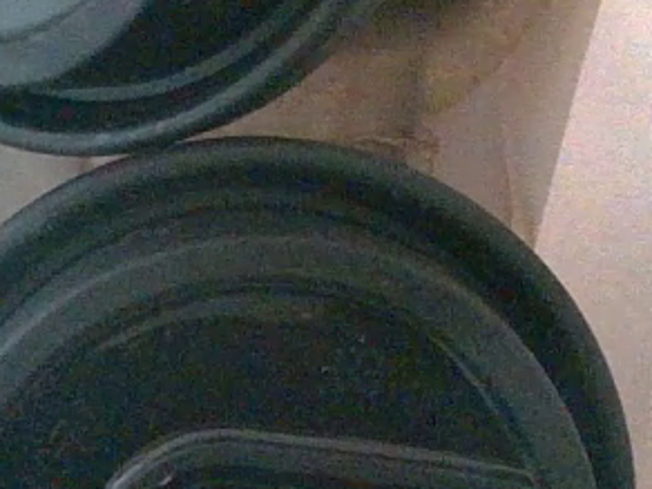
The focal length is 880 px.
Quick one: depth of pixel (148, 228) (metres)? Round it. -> 0.09 m
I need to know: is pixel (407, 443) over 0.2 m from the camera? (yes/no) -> no
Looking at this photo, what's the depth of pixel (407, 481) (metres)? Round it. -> 0.09 m
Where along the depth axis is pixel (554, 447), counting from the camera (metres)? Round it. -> 0.09 m
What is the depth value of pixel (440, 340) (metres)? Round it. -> 0.09 m
